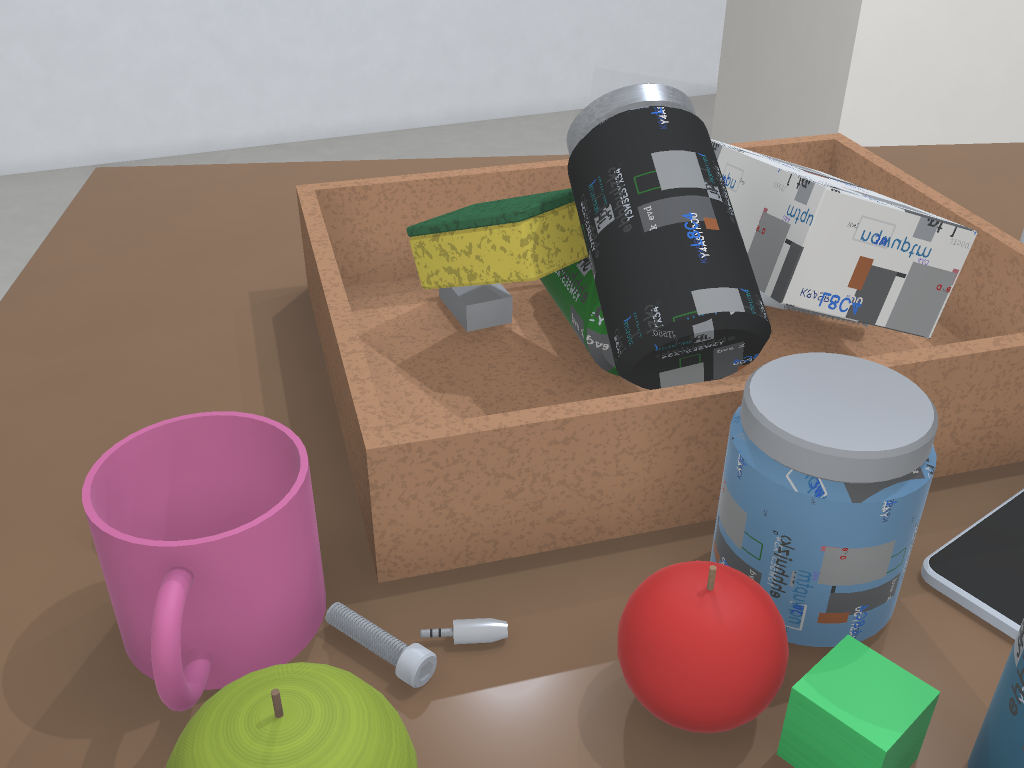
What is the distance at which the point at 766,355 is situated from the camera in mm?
619

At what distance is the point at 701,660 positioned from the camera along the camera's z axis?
355mm

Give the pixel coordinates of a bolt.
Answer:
(385,645)

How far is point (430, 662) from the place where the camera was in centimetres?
40.5

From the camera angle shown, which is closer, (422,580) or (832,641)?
(832,641)

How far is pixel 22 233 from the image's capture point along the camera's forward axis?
2.44 metres

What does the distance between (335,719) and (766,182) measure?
1.259 feet

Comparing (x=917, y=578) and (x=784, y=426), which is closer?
(x=784, y=426)

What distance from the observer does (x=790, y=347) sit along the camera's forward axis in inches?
24.71

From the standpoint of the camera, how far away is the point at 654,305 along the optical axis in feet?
1.55

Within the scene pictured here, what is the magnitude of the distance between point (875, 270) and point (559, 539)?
224 millimetres

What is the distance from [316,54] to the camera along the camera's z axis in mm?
2890

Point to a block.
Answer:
[478, 305]

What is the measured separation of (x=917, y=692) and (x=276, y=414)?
14.17 inches

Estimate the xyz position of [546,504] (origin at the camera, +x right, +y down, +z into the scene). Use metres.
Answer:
(0.016, 0.055, 0.459)

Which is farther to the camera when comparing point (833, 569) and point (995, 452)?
point (995, 452)

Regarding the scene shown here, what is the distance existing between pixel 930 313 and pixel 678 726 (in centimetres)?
29.6

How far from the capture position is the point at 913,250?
534mm

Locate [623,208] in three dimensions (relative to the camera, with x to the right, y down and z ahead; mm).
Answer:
(55, -86, 496)
